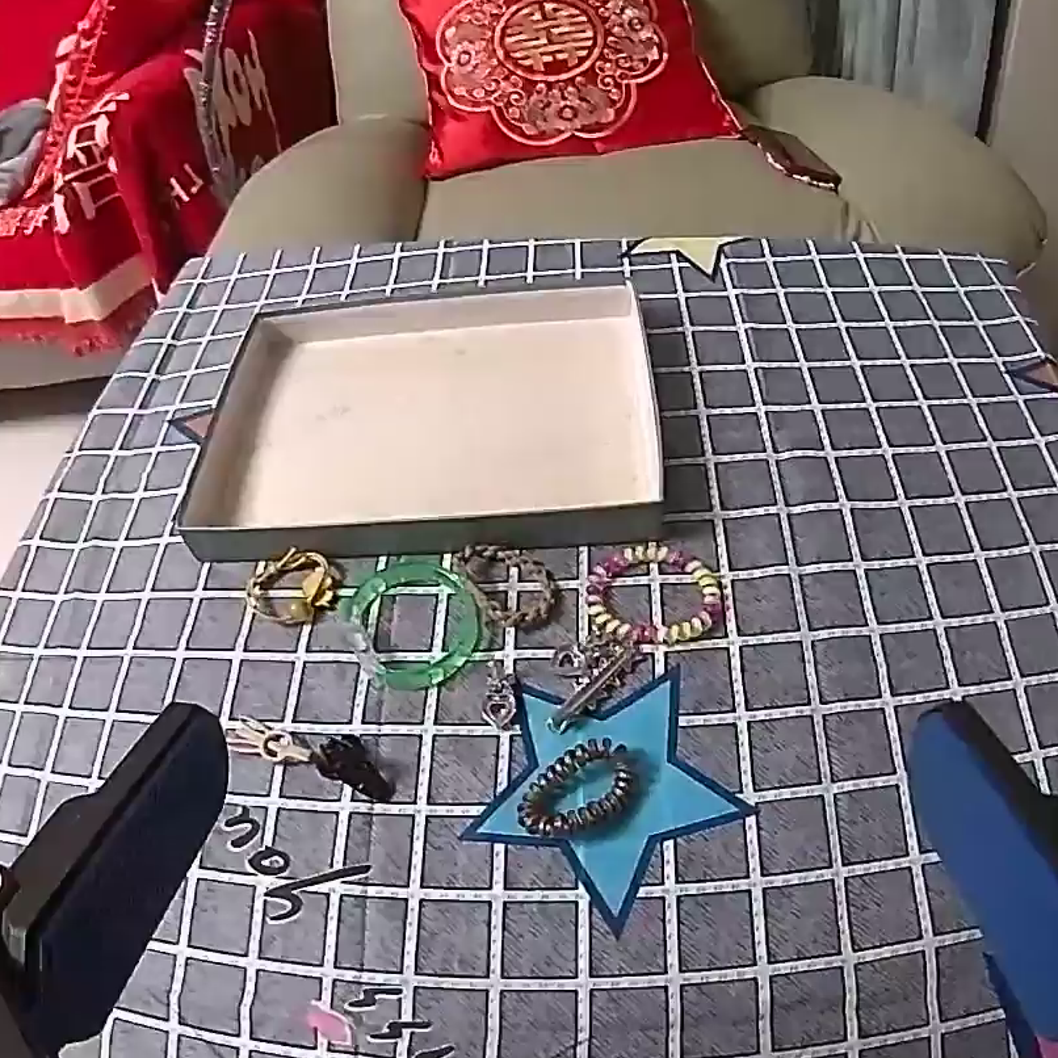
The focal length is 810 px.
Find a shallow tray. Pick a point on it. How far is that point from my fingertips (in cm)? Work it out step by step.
Where the fingertips would meet: pixel (571, 703), depth ≈ 12.9 cm
Shallow tray: pixel (391, 423), depth ≈ 53.7 cm
Ahead = object depth − fingertip depth = 53.7 − 12.9 = 40.8 cm
Right of the fingertips ≈ -11.8 cm
Down from the fingertips ≈ -7.5 cm
Total distance = √(ahead² + right² + down²) = √(40.8² + (-11.8)² + (-7.5)²) = 43.1 cm
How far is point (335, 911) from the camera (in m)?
0.333
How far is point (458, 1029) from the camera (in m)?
0.294
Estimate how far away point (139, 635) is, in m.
0.441
